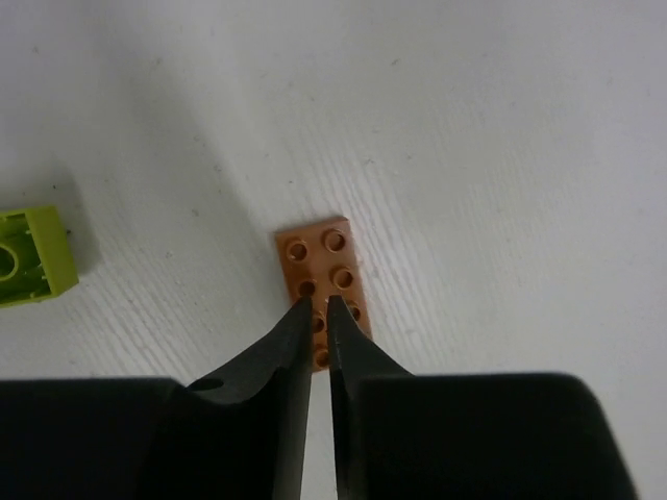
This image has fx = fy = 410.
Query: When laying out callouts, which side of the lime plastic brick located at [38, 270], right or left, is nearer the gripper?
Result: Right.
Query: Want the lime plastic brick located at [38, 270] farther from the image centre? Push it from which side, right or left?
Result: Right.
